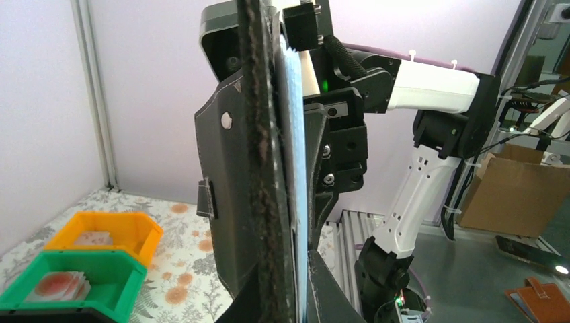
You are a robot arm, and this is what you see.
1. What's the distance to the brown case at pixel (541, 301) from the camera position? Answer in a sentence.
The distance between the lens and the brown case at pixel (541, 301) is 598mm.
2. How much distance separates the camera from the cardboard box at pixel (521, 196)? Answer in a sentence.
The estimated depth of the cardboard box at pixel (521, 196) from the camera is 789mm.
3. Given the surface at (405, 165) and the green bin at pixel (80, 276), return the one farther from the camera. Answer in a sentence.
Between the surface at (405, 165) and the green bin at pixel (80, 276), the one lying at greater depth is the surface at (405, 165).
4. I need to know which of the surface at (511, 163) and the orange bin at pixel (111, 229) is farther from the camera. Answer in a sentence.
Between the surface at (511, 163) and the orange bin at pixel (111, 229), the more distant from the lens is the surface at (511, 163).
